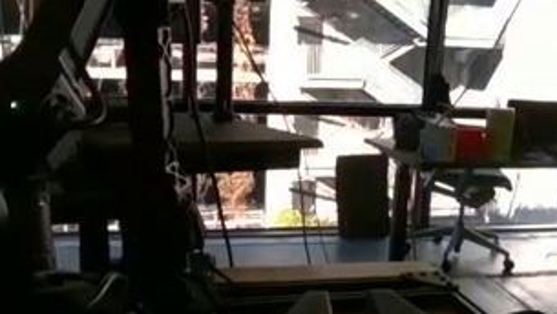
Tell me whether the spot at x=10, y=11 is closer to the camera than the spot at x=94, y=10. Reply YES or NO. NO.
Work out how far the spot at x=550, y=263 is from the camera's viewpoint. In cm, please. Approx. 341 centimeters.
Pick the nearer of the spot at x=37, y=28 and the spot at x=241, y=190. The spot at x=37, y=28.
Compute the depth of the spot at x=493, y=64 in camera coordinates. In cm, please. Approx. 376 centimeters.
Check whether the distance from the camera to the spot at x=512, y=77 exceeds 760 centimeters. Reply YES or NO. NO.
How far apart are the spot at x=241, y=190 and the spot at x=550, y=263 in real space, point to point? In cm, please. Approx. 190 centimeters.
